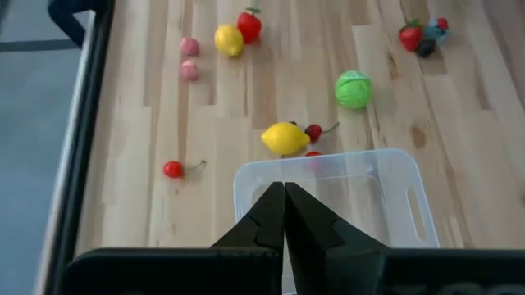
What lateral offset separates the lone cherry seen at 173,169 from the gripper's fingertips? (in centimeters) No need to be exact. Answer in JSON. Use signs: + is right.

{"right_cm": -13}

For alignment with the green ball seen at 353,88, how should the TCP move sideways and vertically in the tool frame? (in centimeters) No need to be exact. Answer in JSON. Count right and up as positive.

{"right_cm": 11, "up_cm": 1}

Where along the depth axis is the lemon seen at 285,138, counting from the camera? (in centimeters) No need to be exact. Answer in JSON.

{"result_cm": 34}

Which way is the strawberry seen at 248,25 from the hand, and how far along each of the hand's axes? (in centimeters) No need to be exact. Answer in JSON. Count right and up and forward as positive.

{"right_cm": -4, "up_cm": 10, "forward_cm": 35}

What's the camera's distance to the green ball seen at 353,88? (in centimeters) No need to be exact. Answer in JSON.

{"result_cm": 36}

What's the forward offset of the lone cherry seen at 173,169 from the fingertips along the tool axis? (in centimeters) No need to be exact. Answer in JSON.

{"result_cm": 22}

